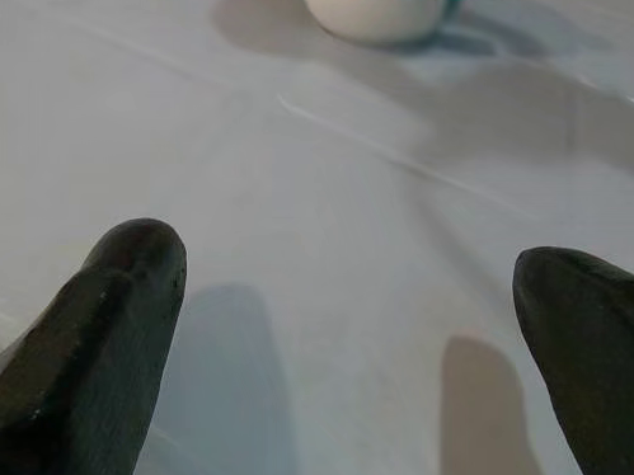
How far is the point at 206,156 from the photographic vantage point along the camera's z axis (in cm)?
15.7

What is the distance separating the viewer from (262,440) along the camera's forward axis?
0.100m

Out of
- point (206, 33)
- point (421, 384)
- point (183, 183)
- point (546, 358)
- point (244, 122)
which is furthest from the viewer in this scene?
point (206, 33)

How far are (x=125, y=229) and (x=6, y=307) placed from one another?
1.77 inches

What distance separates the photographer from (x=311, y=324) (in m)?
0.119

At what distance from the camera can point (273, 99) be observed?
7.20 inches

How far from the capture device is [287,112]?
178 millimetres

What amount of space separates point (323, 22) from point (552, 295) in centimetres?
16.8

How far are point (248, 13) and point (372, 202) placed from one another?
129mm

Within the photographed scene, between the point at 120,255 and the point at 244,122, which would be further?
the point at 244,122

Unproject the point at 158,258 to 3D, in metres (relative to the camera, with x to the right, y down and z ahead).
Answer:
(-0.027, 0.004, 0.088)

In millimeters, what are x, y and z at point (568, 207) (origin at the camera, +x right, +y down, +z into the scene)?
(77, -9, 157)

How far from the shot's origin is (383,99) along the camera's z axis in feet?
0.622

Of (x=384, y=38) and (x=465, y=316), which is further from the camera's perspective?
(x=384, y=38)

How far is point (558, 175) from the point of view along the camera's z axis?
16.8cm

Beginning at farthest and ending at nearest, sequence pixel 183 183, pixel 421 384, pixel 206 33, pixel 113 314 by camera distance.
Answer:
pixel 206 33
pixel 183 183
pixel 421 384
pixel 113 314

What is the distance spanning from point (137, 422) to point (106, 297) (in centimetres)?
2.2

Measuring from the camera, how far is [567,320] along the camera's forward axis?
85 millimetres

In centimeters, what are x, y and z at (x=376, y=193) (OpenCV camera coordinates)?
(1.8, -1.3, 15.3)

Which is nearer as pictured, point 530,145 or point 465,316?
point 465,316

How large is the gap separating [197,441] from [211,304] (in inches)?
1.24

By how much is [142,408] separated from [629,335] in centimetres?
7.2

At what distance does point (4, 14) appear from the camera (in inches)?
8.18
